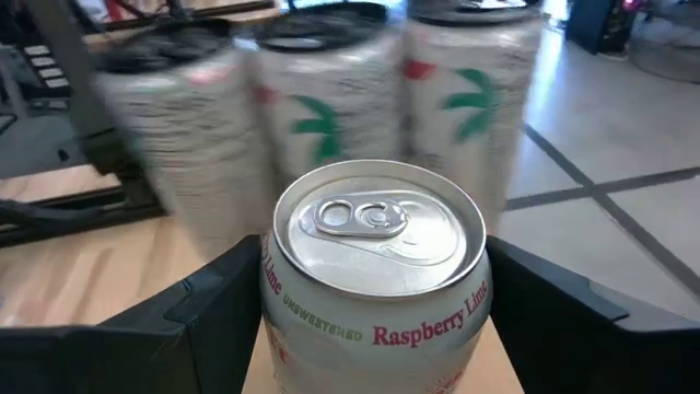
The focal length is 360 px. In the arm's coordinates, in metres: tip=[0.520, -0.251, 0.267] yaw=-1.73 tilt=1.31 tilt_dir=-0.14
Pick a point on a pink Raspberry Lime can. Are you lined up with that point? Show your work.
Pink Raspberry Lime can: at (377, 275)
Where the gripper would land if lowered vertically: (382, 256)
Gap right in the image ≈ -0.002 m
Gap up in the image ≈ -0.024 m
Image right, in the arm's axes = (cos(yaw), sin(yaw)) = (cos(-1.73), sin(-1.73)) = (-0.159, -0.987)
Image up, in the arm's axes = (-sin(yaw), cos(yaw)) = (0.987, -0.159)
Move = gap right × image right + gap up × image up = -0.002 × (-0.159, -0.987) + (-0.024) × (0.987, -0.159) = (-0.023, 0.006) m
Goal = tip + move = (0.520, -0.251) + (-0.023, 0.006) = (0.497, -0.245) m
Length of the move = √((-0.023)² + 0.006²) = 0.024 m
Lined up (within 0.02 m)? 0.024 ≥ 0.02, so no
